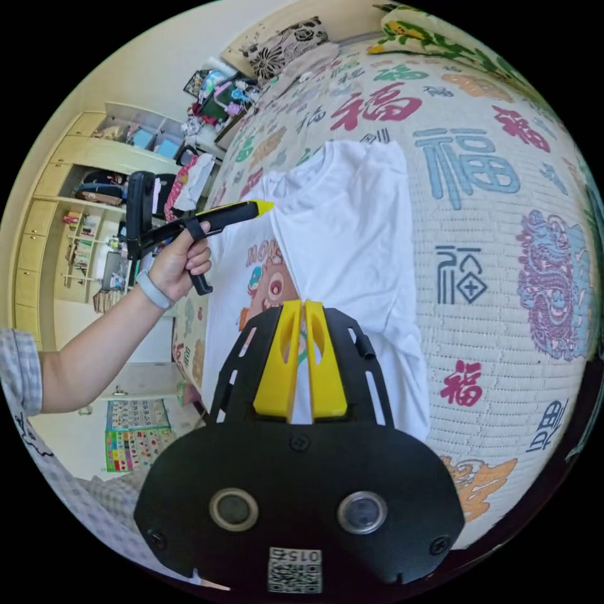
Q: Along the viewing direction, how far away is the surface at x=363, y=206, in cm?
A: 20.2 cm
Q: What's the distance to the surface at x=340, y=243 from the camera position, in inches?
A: 8.6 in
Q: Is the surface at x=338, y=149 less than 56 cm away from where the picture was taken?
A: yes
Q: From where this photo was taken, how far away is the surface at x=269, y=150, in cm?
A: 40.0 cm
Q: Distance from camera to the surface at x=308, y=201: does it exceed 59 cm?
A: no
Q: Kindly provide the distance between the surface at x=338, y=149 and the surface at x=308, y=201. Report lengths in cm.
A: 11.7 cm
